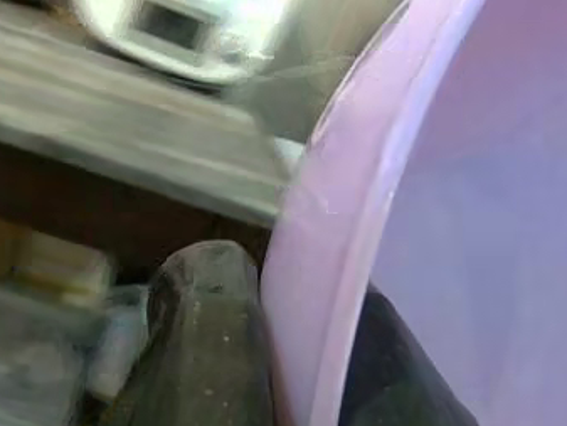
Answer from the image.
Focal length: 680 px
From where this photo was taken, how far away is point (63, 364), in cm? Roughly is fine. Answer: Around 96 centimetres.
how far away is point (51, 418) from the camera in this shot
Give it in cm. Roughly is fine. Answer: Around 88 centimetres.
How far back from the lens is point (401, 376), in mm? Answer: Around 63 millimetres.
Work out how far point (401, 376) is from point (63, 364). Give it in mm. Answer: Around 978 millimetres.
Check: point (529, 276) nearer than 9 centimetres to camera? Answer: No.
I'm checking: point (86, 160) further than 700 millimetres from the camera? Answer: No.
